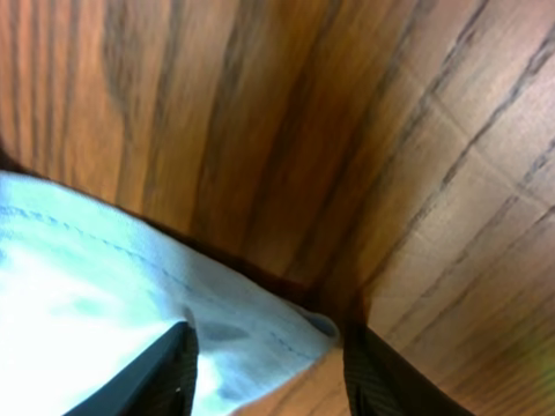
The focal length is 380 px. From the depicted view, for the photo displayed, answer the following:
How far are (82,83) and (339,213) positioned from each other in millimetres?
56

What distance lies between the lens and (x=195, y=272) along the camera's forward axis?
0.292 feet

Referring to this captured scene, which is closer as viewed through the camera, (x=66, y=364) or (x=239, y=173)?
(x=239, y=173)

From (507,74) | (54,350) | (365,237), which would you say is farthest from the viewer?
(54,350)

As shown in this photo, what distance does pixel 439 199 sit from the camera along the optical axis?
73 millimetres

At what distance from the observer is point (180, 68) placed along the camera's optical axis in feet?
0.212

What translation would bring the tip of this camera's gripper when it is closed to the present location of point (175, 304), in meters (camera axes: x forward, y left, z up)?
(0.002, 0.024, 0.009)

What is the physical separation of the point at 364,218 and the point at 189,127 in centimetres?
4.0

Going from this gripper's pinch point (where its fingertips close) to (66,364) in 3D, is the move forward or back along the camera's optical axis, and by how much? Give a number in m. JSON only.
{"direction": "forward", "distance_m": 0.026}

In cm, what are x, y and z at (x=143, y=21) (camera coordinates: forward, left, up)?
(6.1, 2.2, 3.1)

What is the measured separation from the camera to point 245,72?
0.064 meters

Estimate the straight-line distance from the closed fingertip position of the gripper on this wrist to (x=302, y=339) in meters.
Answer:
0.009

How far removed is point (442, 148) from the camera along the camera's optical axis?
6.7 centimetres

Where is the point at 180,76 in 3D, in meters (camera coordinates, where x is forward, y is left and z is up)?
(0.066, 0.017, 0.023)

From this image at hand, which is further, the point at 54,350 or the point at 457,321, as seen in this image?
the point at 54,350

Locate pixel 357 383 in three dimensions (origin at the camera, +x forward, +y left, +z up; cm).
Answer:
(8.5, -1.8, -4.0)

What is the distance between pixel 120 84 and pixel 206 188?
0.084 ft

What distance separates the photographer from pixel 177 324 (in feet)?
0.298

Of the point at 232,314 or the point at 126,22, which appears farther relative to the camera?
the point at 232,314

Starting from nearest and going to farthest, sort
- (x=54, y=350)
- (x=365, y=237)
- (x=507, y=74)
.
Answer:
1. (x=507, y=74)
2. (x=365, y=237)
3. (x=54, y=350)

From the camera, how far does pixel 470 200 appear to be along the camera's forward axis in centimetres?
7.2

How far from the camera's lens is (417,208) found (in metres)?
0.075

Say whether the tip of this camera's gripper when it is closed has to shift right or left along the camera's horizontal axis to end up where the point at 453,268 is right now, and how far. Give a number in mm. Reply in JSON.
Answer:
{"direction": "right", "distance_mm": 40}

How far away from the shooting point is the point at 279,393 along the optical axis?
0.120 metres

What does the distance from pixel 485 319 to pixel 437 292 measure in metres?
0.015

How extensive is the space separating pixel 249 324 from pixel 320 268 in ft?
0.084
